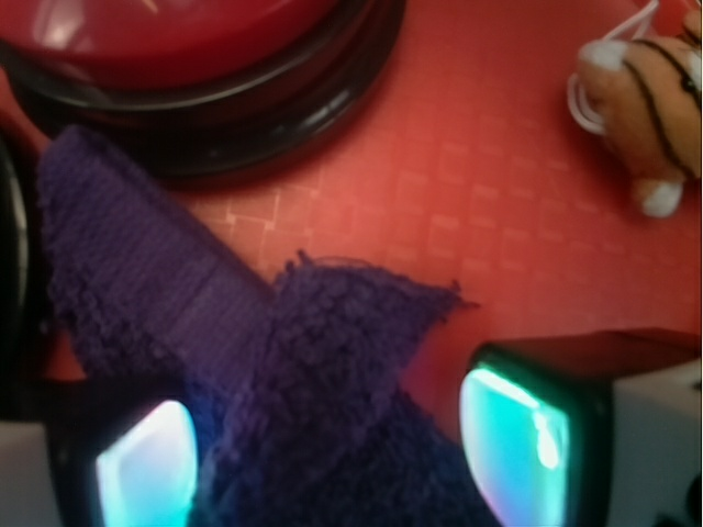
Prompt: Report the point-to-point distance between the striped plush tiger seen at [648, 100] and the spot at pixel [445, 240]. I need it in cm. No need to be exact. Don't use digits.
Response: Five centimetres

